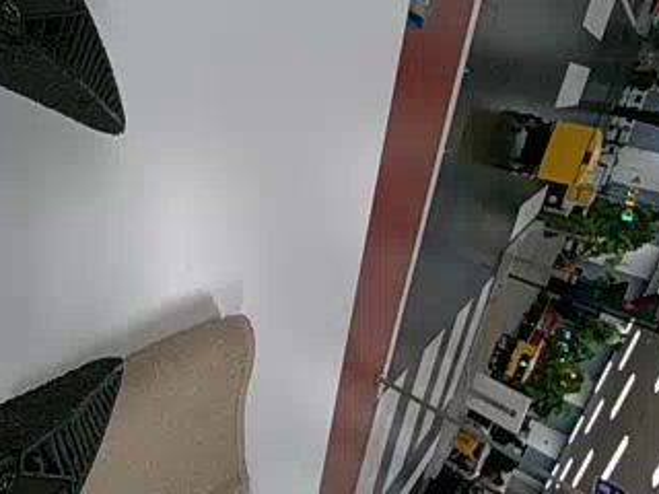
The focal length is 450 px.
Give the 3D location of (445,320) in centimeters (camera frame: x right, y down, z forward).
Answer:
(129.2, 81.8, 508.2)

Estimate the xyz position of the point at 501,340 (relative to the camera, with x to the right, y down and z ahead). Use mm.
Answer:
(3479, 1907, 9288)

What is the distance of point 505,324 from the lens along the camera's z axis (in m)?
9.103

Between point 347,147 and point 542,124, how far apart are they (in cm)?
455.3

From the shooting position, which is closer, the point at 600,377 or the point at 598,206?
the point at 598,206

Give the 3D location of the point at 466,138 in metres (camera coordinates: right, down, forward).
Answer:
(1.028, -0.818, 3.432)

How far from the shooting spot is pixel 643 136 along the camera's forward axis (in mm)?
13219

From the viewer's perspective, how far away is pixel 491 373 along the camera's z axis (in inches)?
358.19

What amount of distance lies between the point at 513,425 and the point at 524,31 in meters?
5.880

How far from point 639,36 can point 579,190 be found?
612.7 cm

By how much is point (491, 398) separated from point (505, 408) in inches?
10.07

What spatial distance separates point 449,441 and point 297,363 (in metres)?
9.015

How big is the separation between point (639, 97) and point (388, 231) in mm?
13554

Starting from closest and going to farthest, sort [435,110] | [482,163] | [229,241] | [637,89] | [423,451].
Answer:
[229,241]
[435,110]
[482,163]
[423,451]
[637,89]

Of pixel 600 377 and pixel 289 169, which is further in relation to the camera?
pixel 600 377

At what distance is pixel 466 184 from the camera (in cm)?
387.0

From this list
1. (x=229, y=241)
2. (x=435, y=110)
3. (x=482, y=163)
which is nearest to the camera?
(x=229, y=241)

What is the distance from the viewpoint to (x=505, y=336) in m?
9.427

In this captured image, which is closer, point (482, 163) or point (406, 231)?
point (406, 231)

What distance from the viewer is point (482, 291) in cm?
639.7

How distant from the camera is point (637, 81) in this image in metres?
12.701

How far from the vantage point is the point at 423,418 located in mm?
6022

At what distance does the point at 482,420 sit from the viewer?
8.221 m
